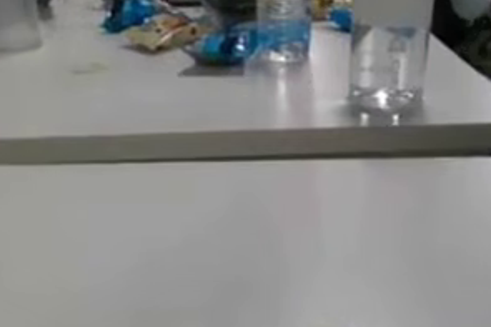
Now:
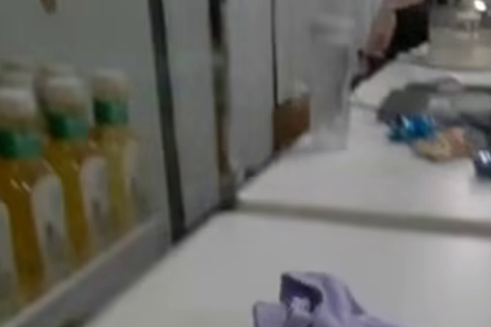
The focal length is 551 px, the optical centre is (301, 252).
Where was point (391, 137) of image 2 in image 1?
[105, 26]
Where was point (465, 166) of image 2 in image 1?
[184, 56]
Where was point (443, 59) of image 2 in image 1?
out of view
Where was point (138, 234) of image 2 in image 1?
out of view
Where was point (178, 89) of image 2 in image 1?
out of view
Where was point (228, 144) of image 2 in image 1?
out of view
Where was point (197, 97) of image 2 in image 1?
out of view
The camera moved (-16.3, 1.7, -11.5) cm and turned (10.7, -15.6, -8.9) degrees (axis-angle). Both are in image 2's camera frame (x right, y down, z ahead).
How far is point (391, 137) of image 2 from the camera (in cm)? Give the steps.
In image 1: (105, 26)
Lens distortion: small
Corrected for the turn = (105, 26) rotated by (-10.7, 15.6, 8.9) degrees = (294, 133)
Parallax in x = 294 - 391 = -97 px
Pixels from centre = 294 - 301 = -7 px
Depth = (focal length × move right - pixels from centre × move ahead) / parallax = (551 × (-16.3) - (-7) × (-11.5)) / (-97) = (-8981.3 - 80.5) / (-97) = -9061.8 / (-97) = 93.4 cm
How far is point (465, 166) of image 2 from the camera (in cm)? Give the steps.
In image 1: (184, 56)
Lens distortion: small
Corrected for the turn = (184, 56) rotated by (-10.7, 15.6, 8.9) degrees = (360, 165)
Parallax in x = 360 - 465 = -105 px
Pixels from centre = 360 - 301 = 59 px
Depth = (focal length × move right - pixels from centre × move ahead) / parallax = (551 × (-16.3) - 59 × (-11.5)) / (-105) = (-8981.3 - (-678.5)) / (-105) = -8302.8 / (-105) = 79.1 cm
